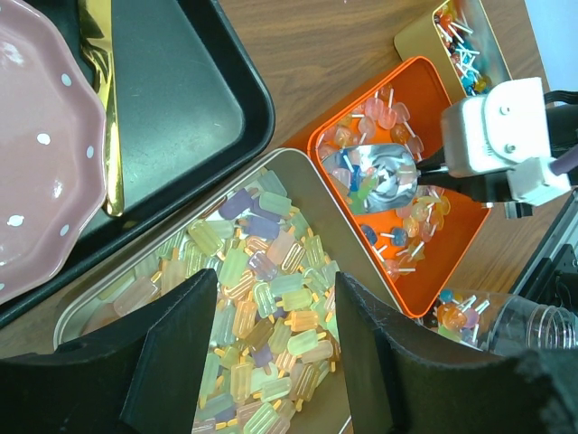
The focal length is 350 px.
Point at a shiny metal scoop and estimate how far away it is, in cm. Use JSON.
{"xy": [384, 167], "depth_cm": 31.4}
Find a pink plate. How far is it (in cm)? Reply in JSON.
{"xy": [51, 110], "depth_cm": 20.1}
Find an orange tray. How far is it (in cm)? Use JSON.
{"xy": [418, 88], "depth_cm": 36.0}
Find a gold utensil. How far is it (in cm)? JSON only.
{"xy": [93, 35], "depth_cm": 22.2}
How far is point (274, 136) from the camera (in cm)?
30.0
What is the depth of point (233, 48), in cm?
25.8
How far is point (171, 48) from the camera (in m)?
0.253
